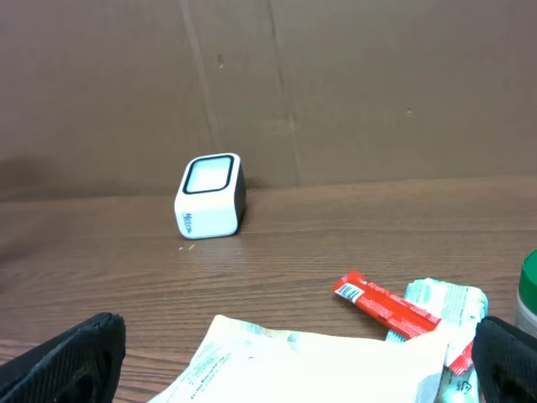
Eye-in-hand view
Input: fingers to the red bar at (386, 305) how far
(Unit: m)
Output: 0.244 m
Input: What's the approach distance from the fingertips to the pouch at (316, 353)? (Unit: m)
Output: 0.127 m
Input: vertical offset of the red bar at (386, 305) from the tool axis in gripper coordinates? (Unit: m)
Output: Down by 0.146 m
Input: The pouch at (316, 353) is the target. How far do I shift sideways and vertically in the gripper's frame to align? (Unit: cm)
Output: Right by 1.0 cm, down by 14.6 cm
